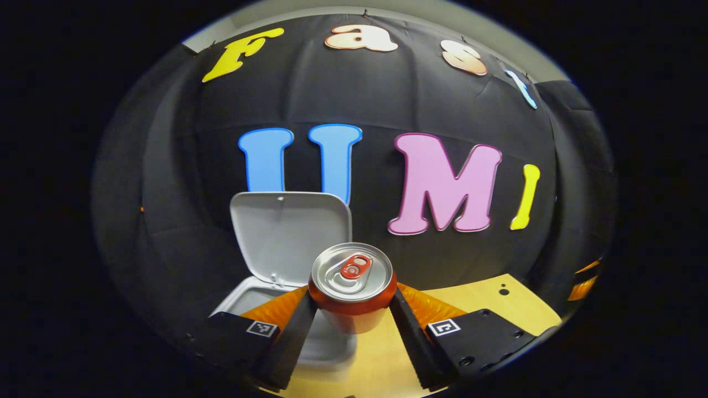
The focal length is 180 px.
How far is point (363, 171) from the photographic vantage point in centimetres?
43.4

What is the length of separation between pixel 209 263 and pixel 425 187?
839mm

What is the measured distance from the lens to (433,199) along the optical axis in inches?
17.76

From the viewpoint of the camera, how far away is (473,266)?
0.536 meters

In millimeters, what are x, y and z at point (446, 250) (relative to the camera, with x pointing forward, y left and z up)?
(515, -308, -180)

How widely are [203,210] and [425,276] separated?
33.38 inches

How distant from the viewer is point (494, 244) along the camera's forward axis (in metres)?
0.492

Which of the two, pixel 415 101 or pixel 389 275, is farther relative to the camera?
pixel 415 101

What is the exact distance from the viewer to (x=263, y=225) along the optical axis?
0.796 ft

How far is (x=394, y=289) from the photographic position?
109 millimetres

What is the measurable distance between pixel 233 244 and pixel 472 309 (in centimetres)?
91.5

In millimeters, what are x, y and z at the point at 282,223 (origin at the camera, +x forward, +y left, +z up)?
(243, 104, -34)

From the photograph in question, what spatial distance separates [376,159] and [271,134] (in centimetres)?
28.3

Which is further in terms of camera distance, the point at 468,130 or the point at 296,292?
the point at 468,130

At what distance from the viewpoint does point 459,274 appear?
1.831 feet

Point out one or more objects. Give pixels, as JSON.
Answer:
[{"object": "cloth", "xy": [182, 182]}]

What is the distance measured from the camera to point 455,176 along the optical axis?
429 millimetres
